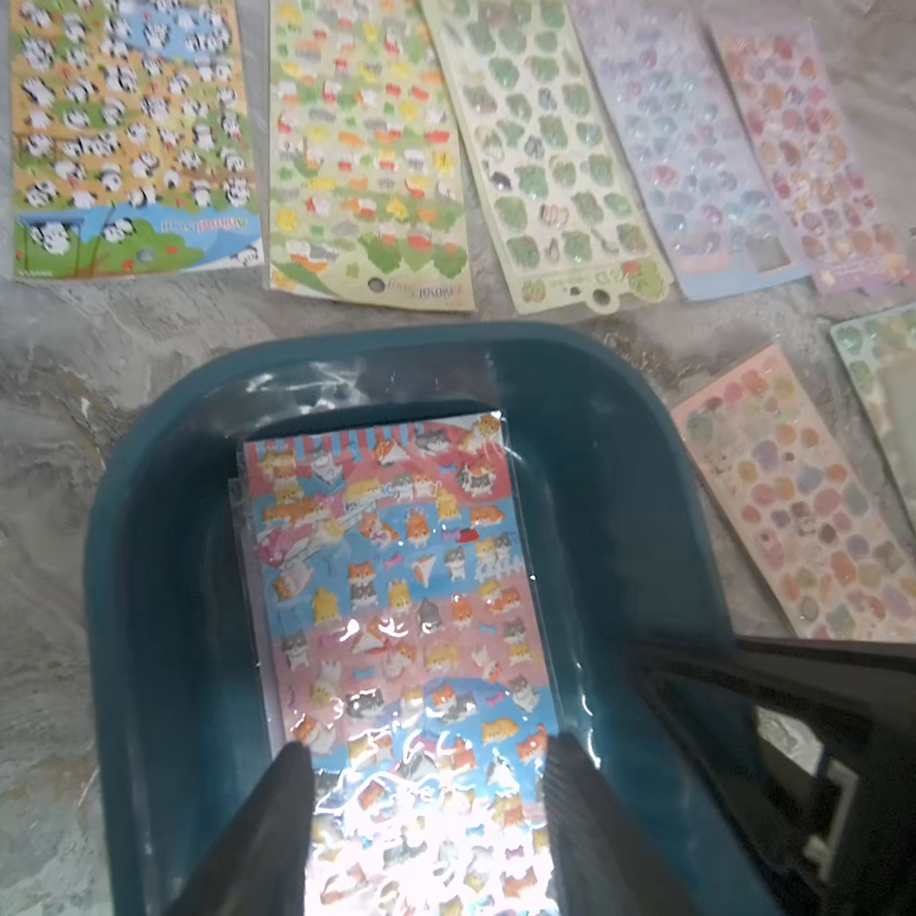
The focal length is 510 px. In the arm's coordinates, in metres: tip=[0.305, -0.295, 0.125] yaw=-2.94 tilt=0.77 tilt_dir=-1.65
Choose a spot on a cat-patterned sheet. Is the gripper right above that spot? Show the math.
Cat-patterned sheet: pixel (399, 627)
Spot straight below the gripper: (365, 696)
Gap right in the picture ≈ 0.010 m
Gap up in the picture ≈ 0.020 m
Picture right, in the arm's axes = (cos(yaw), sin(yaw)) = (cos(-2.94), sin(-2.94)) = (-0.980, -0.200)
Picture up, in the arm's axes = (-sin(yaw), cos(yaw)) = (0.200, -0.980)
Move = gap right · picture right + gap up · picture up = 0.010 · (-0.980, -0.200) + 0.020 · (0.200, -0.980) = (-0.006, -0.022) m
New position = tip + move = (0.305, -0.295) + (-0.006, -0.022) = (0.299, -0.317) m
Distance to move = √((-0.006)² + (-0.022)²) = 0.023 m
Lined up (within 0.02 m)? 0.023 ≥ 0.02, so no
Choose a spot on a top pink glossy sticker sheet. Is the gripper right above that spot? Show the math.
Top pink glossy sticker sheet: pixel (852, 243)
Spot straight below the gripper: (365, 696)
Gap right in the picture ≈ 0.301 m
Gap up in the picture ≈ 0.238 m
Picture right, in the arm's axes = (cos(yaw), sin(yaw)) = (cos(-2.94), sin(-2.94)) = (-0.980, -0.200)
Picture up, in the arm's axes = (-sin(yaw), cos(yaw)) = (0.200, -0.980)
Move = gap right · picture right + gap up · picture up = 0.301 · (-0.980, -0.200) + 0.238 · (0.200, -0.980) = (-0.247, -0.293) m
New position = tip + move = (0.305, -0.295) + (-0.247, -0.293) = (0.058, -0.588) m
Distance to move = √((-0.247)² + (-0.293)²) = 0.383 m
Lined up (within 0.02 m)? 0.383 ≥ 0.02, so no
